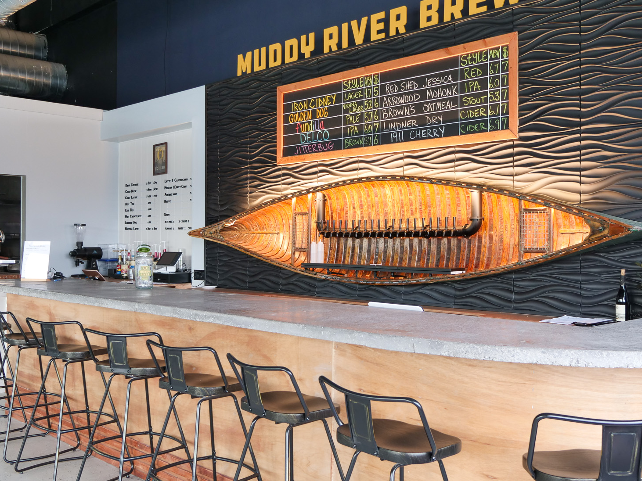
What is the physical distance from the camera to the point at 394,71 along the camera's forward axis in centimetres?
492

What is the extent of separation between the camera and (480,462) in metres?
2.33

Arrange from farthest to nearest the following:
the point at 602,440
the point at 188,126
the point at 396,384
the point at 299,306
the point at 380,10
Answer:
the point at 188,126, the point at 380,10, the point at 299,306, the point at 396,384, the point at 602,440

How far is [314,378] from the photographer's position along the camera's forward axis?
290cm

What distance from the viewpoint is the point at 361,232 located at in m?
5.02

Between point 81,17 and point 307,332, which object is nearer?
point 307,332

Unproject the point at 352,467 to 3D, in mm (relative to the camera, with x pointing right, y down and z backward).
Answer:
(116, 821, -2264)

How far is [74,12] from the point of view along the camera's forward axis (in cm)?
890

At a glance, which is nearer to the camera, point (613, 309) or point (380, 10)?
point (613, 309)

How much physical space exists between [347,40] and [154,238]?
387 centimetres

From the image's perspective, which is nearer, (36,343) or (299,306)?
(299,306)

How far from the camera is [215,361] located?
135 inches

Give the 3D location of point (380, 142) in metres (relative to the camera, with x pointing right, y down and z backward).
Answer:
(0.48, -0.80, -5.04)

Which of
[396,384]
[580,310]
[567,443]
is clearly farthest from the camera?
[580,310]

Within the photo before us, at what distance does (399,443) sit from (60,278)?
453 centimetres

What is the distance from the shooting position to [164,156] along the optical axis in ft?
25.9

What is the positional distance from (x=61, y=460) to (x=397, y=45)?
382cm

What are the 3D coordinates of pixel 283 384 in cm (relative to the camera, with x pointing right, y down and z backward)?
(-18, 70, -306)

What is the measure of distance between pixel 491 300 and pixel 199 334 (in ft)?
6.66

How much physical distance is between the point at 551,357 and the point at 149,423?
8.34 feet

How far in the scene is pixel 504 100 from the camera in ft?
13.9

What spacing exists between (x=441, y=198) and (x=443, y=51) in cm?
109

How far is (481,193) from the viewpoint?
172 inches
